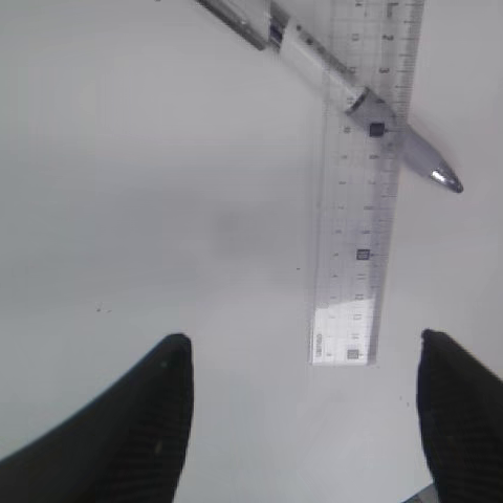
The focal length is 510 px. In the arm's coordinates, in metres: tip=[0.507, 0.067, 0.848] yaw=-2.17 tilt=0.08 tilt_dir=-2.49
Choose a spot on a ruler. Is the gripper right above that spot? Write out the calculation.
Ruler: at (374, 36)
Spot straight below the gripper: (288, 231)
Error right in the image ≈ 0.030 m
Error up in the image ≈ 0.071 m
Image right, in the arm's axes = (cos(yaw), sin(yaw)) = (cos(-2.17), sin(-2.17)) = (-0.564, -0.826)
Image up, in the arm's axes = (-sin(yaw), cos(yaw)) = (0.826, -0.564)
Move = error right × image right + error up × image up = 0.030 × (-0.564, -0.826) + 0.071 × (0.826, -0.564) = (0.042, -0.065) m
Target = tip + move = (0.507, 0.067) + (0.042, -0.065) = (0.549, 0.002) m
Distance to move = √(0.042² + (-0.065)²) = 0.077 m
Lined up (within 0.02 m)? 0.077 ≥ 0.02, so no
